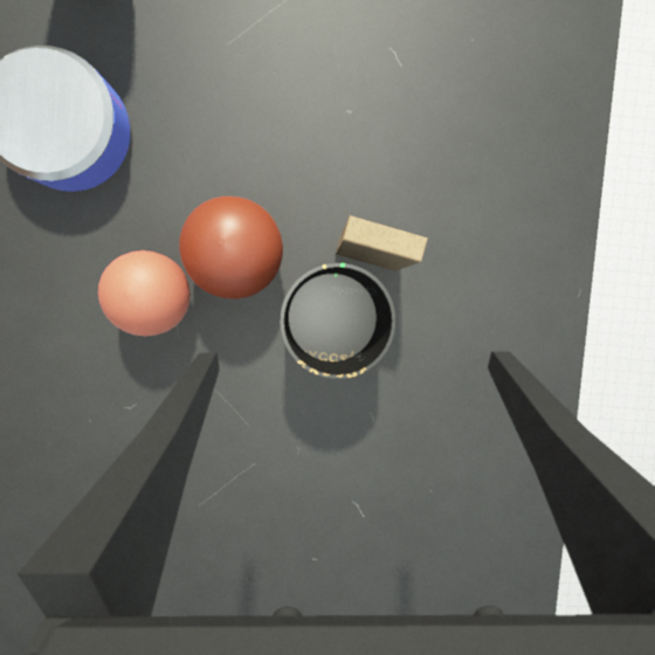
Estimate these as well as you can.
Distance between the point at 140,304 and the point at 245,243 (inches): 3 inches
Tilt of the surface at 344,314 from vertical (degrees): 90°
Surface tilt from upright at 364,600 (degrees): 90°
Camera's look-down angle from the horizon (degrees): 86°
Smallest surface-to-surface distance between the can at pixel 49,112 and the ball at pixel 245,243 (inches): 3 inches
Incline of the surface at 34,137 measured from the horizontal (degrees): 0°
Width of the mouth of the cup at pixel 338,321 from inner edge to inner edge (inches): 3 inches
